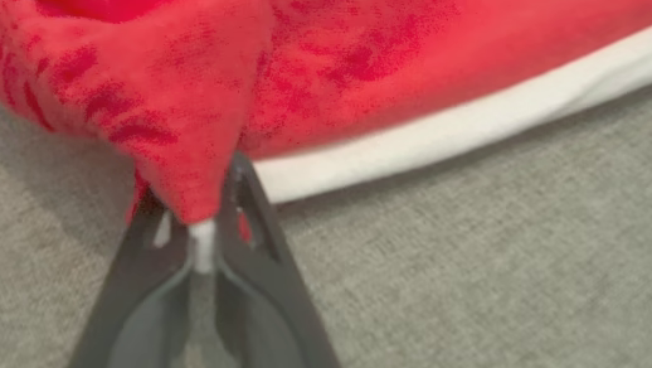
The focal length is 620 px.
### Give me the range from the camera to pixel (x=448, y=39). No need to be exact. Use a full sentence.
From where the picture was taken, pixel (x=448, y=39) is about 15 centimeters away.

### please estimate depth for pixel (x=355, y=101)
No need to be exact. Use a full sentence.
Pixel (x=355, y=101) appears at a camera distance of 13 centimeters.

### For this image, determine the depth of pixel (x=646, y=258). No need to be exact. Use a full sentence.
The picture puts pixel (x=646, y=258) at a depth of 13 centimeters.

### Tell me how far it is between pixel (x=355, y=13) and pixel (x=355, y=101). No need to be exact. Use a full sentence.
In the real scene, pixel (x=355, y=13) and pixel (x=355, y=101) are separated by 2 centimeters, point to point.

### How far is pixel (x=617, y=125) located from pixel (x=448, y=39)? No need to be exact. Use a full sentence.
As the crow flies, pixel (x=617, y=125) to pixel (x=448, y=39) is 5 centimeters.

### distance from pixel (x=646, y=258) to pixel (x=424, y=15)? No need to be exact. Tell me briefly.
Straight-line distance, pixel (x=646, y=258) to pixel (x=424, y=15): 7 centimeters.

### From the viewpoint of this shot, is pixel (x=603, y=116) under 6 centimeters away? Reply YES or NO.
NO.

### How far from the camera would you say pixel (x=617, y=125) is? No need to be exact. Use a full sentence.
The depth of pixel (x=617, y=125) is 16 centimeters.

